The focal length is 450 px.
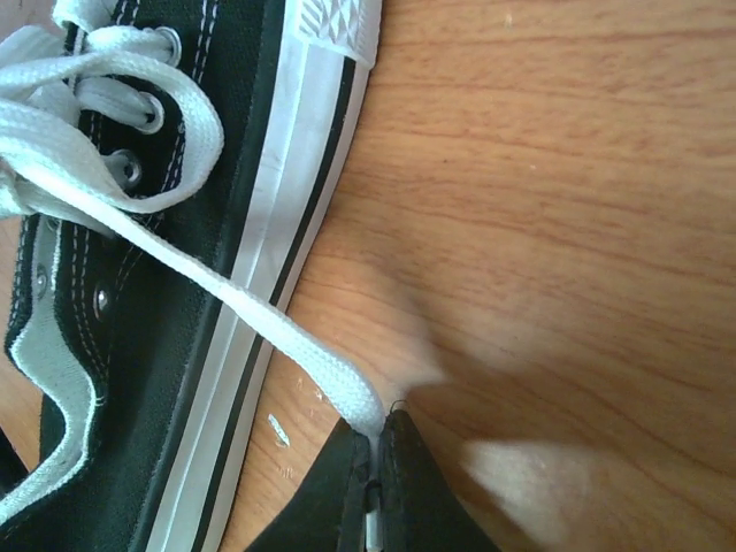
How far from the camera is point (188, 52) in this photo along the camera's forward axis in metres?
0.099

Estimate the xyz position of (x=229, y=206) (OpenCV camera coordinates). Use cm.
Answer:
(-3.0, -1.5, 9.5)

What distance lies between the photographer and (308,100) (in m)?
0.093

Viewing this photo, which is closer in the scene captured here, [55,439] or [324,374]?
[324,374]

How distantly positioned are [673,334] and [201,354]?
0.296ft

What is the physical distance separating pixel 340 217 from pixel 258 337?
3.6cm

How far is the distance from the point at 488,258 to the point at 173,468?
0.089 meters

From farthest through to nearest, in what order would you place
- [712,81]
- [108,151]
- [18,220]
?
[18,220]
[108,151]
[712,81]

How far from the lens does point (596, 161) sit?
0.247ft

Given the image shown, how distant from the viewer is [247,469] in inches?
5.16

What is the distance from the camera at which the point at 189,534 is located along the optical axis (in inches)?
4.75

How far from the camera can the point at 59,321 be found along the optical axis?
0.101 metres

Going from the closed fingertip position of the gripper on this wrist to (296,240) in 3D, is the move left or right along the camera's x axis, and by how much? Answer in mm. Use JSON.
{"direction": "left", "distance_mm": 18}

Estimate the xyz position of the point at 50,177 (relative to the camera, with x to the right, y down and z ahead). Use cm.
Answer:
(-5.7, -1.8, 8.0)

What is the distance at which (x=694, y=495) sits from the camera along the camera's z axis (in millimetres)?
66

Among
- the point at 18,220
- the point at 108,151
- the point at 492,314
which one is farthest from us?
the point at 18,220

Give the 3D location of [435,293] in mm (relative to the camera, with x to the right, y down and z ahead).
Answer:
(14, 4, 94)

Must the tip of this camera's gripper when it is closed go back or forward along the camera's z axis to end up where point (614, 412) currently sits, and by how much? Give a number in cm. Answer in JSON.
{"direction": "back", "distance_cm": 2.2}

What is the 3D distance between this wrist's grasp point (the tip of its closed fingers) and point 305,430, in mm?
28

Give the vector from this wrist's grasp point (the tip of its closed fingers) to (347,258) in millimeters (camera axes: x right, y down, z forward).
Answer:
(-6, -38, 13)

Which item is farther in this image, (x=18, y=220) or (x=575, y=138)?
(x=18, y=220)

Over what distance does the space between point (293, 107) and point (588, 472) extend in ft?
0.286

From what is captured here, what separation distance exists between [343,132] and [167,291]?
0.055 metres

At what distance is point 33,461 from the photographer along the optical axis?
24.8cm

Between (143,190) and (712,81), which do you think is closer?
(712,81)

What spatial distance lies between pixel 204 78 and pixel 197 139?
0.61 inches

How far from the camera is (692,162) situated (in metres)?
0.067
